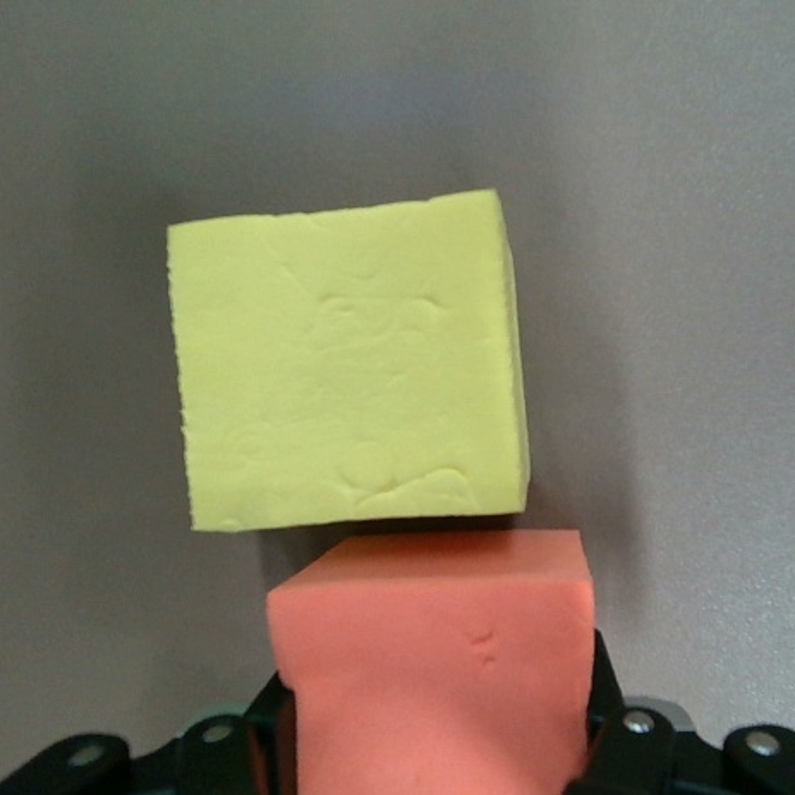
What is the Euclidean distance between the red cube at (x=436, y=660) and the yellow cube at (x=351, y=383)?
5.4 cm.
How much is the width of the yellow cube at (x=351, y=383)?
6.4 cm.
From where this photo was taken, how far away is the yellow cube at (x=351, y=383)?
12.3 cm.
